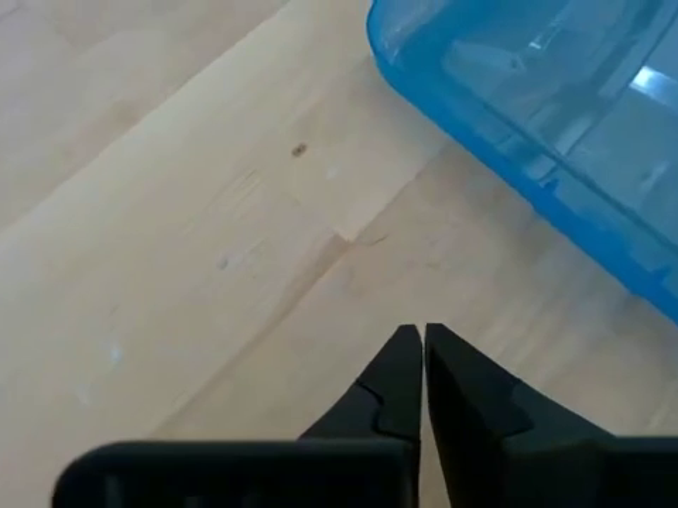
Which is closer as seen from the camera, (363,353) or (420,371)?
(420,371)

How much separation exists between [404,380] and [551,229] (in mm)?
91

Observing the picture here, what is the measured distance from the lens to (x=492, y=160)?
15.2 centimetres

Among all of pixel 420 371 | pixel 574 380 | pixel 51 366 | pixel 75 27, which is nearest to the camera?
pixel 420 371

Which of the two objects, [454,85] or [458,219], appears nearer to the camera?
[458,219]

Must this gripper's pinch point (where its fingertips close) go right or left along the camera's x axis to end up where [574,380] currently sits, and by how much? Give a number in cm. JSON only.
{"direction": "right", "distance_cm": 4.8}

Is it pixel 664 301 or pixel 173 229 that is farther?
pixel 173 229

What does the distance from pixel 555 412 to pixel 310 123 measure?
0.135 meters

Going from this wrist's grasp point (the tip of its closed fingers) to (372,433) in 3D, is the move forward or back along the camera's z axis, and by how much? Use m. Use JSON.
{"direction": "back", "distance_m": 0.050}

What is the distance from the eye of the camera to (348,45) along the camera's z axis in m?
0.183

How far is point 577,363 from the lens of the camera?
0.124 m

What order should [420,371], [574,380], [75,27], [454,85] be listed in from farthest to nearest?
1. [75,27]
2. [454,85]
3. [574,380]
4. [420,371]

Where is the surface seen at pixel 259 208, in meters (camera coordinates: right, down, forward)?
(-0.027, -0.016, 0.159)

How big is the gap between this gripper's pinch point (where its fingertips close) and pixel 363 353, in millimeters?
30

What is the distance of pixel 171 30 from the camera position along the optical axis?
19.8 cm

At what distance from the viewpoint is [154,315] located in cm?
14.8

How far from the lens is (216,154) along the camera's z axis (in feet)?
0.557

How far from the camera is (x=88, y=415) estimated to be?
0.450 feet

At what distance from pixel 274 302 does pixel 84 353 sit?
0.060 m

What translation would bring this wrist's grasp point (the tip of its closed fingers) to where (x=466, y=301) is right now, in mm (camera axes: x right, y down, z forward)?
(20, -6, 28)

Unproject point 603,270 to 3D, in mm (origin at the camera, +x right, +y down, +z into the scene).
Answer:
(81, 5, 133)

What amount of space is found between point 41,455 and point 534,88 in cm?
19.7

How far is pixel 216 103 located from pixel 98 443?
122mm

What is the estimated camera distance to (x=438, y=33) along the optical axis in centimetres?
17.8

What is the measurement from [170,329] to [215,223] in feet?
0.124

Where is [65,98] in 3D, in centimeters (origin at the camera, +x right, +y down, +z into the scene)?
(-10.8, -6.2, 18.9)

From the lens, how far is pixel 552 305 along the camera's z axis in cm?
13.1
